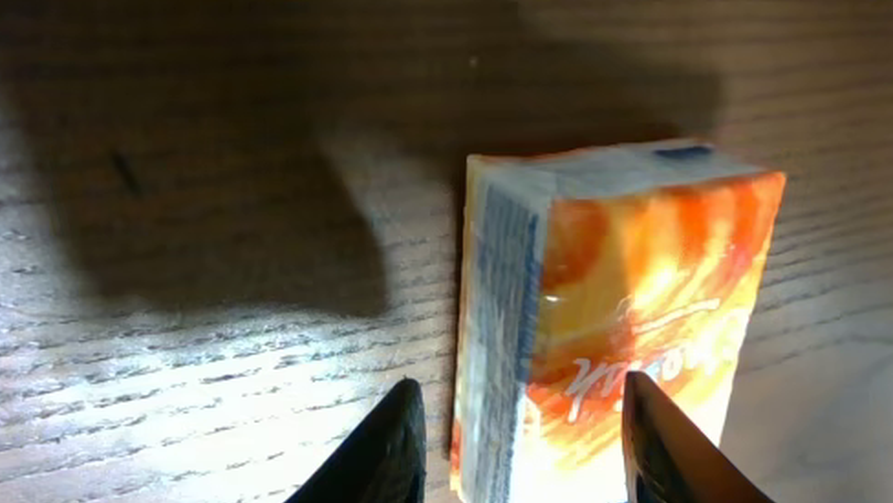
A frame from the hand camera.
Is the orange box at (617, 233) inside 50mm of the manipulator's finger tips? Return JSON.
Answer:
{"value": true}
